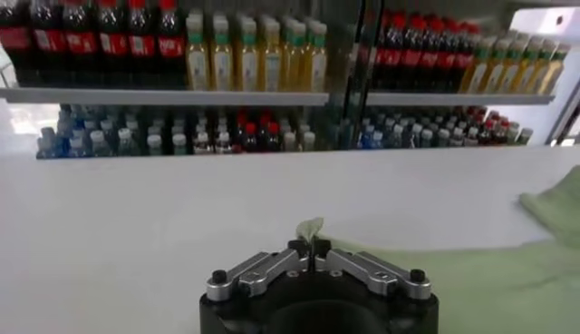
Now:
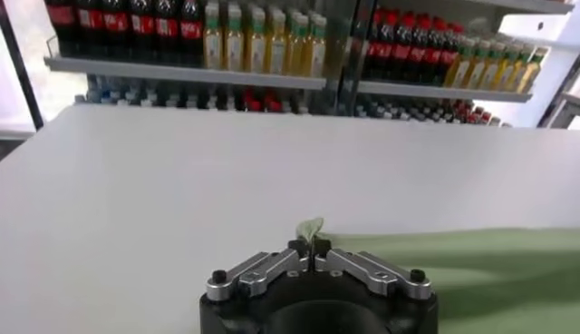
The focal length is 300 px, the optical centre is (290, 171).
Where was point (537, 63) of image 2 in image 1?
[560, 62]
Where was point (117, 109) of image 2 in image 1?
[61, 164]
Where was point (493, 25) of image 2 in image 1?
[503, 23]
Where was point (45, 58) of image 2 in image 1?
[1, 89]
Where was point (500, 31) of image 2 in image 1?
[512, 28]
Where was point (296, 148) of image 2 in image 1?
[310, 208]
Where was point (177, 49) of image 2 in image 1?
[156, 70]
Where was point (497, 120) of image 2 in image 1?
[516, 125]
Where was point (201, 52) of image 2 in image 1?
[185, 71]
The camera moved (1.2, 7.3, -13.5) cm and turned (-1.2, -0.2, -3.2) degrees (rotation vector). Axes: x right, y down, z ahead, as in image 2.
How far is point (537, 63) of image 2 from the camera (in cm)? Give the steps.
In image 1: (560, 62)
Lens distortion: small
Corrected for the turn = (560, 62) rotated by (1.2, 0.2, 3.2) degrees = (570, 70)
Disparity in x = 570 - 537 = 33 px
Pixels from centre = 570 - 290 = 280 px
Depth = (focal length * move right - pixels from centre * move ahead) / disparity = (300 * 1.2 - 280 * (-13.5)) / 33 = (360 - (-3780)) / 33 = 4140 / 33 = 125.5 cm
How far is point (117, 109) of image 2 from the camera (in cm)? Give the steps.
In image 1: (61, 164)
Lens distortion: small
Corrected for the turn = (61, 164) rotated by (1.2, 0.2, 3.2) degrees = (63, 145)
Disparity in x = 63 - 117 = -54 px
Pixels from centre = 63 - 290 = -227 px
Depth = (focal length * move right - pixels from centre * move ahead) / disparity = (300 * 1.2 - (-227) * (-13.5)) / (-54) = (360 - 3064.5) / (-54) = -2704.5 / (-54) = 50.1 cm
